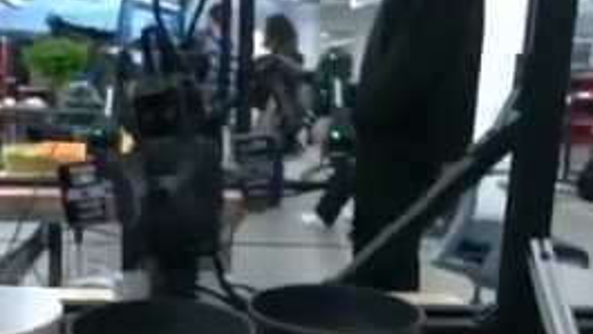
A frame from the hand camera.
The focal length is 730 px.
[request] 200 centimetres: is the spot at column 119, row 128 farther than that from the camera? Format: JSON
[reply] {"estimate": false}
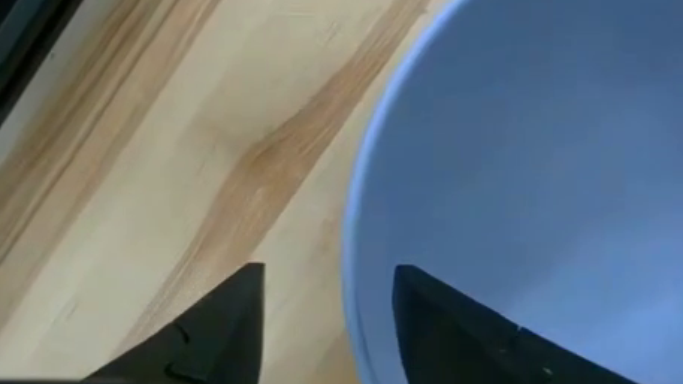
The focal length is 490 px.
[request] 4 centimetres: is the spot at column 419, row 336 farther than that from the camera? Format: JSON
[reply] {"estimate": true}
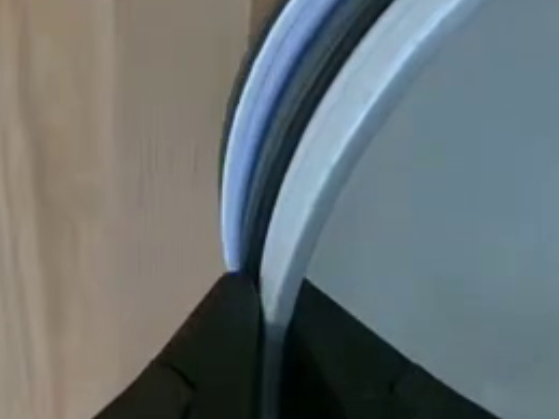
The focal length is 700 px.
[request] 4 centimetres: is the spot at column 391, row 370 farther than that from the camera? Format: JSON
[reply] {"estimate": true}
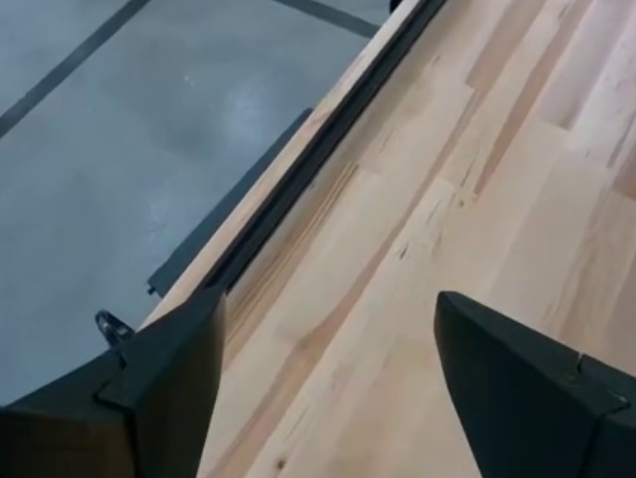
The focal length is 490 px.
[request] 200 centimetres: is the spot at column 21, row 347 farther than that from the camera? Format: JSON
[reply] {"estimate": false}
